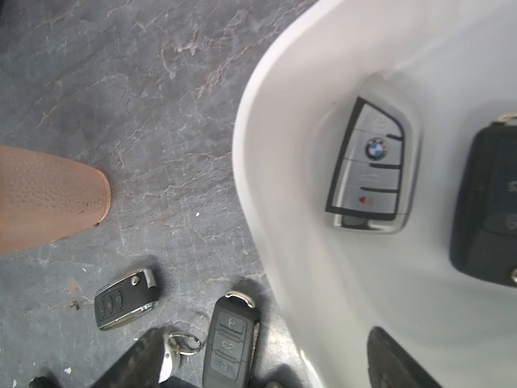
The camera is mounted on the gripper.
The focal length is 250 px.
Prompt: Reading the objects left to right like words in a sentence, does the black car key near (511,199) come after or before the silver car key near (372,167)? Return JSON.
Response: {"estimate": "after"}

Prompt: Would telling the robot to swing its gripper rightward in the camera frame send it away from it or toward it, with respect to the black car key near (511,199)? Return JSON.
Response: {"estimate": "toward it"}

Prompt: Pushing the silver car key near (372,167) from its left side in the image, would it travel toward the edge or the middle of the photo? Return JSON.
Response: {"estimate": "the edge"}

